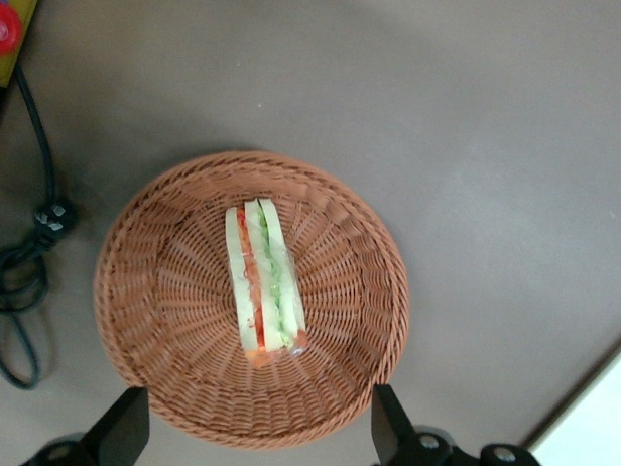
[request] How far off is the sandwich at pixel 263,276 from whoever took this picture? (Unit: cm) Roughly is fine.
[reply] 32 centimeters
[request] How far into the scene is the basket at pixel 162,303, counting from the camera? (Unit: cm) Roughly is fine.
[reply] 41 centimeters
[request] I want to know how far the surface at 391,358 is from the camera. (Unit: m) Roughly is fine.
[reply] 0.37 meters
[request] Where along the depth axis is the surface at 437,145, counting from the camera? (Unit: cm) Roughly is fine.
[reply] 38 centimeters
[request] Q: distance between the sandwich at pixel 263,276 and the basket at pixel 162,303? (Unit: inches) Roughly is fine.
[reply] 6 inches
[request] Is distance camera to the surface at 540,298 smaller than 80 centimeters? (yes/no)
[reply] yes
